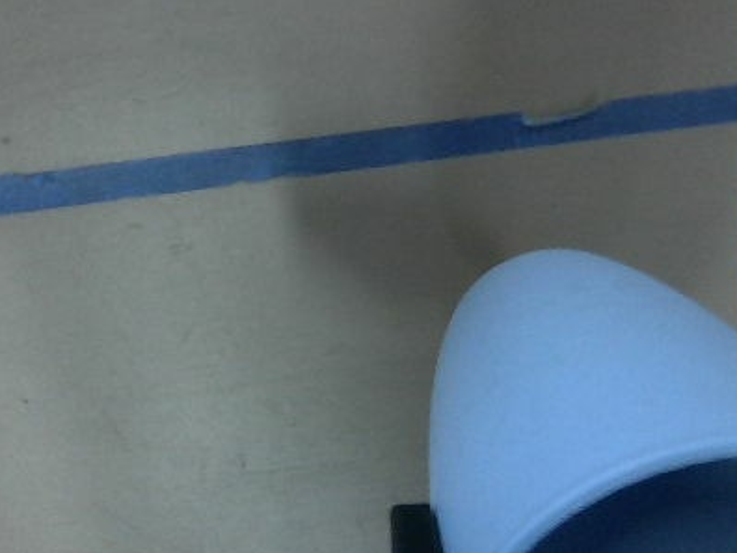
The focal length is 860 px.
> distance from pixel 719,332 to pixel 306,486? Give it in cm.
13.2 cm.
> Okay, pixel 417,522 versus pixel 268,455: which one's closer to the camera?
Pixel 417,522.
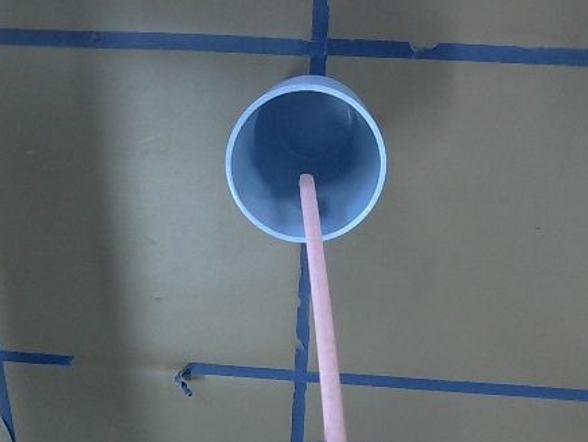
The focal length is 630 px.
> distance from pixel 433,23 to pixel 67,96? Give it in cm.
23.4 cm.
> Okay, pixel 67,96 versus pixel 238,128: which one's closer to the camera?
Pixel 238,128.
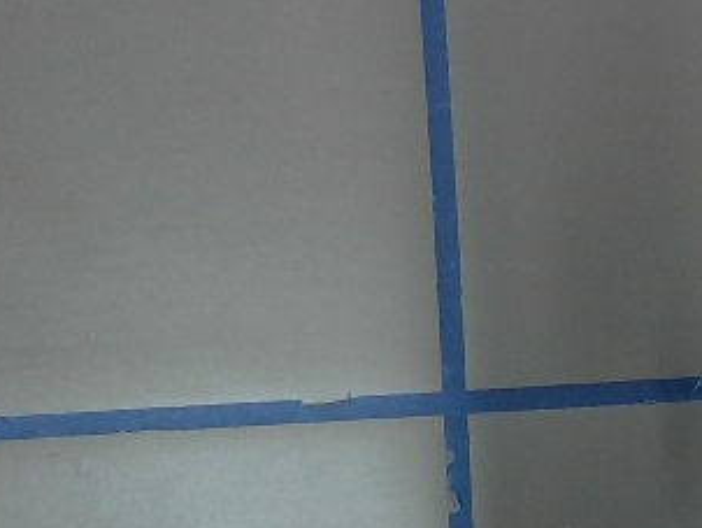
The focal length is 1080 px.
> distance from pixel 626,503 to pixel 198,403? Give it in cm.
18.4 cm.
